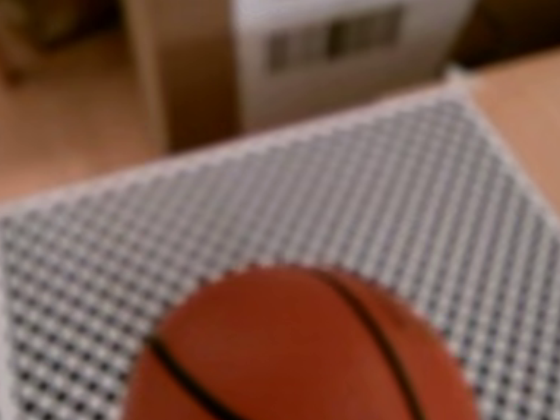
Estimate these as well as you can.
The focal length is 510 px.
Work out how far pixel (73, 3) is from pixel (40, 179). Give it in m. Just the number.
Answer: 0.315
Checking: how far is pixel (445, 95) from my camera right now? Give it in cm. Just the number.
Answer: 29.6
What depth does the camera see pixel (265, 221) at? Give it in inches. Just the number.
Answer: 9.8
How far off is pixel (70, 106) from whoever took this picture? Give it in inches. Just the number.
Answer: 35.0
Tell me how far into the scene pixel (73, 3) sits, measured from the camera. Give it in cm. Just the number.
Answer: 85.8
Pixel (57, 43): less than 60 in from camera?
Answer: yes
